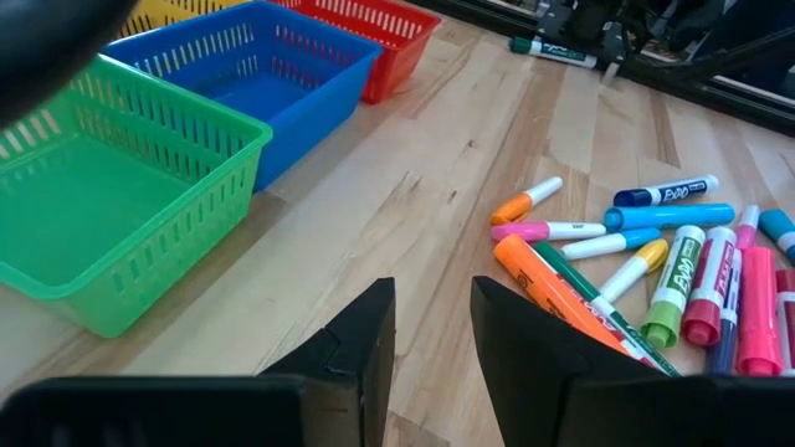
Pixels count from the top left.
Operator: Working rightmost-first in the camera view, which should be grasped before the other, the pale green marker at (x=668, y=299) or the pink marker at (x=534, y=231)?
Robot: the pale green marker
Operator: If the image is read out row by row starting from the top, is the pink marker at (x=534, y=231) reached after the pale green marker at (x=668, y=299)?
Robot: no
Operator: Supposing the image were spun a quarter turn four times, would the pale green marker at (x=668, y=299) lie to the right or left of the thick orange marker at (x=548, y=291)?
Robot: right
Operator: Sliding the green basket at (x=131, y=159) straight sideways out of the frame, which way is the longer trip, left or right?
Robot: right
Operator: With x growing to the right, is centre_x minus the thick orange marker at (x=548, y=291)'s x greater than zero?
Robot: no
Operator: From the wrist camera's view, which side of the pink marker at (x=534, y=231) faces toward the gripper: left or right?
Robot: left
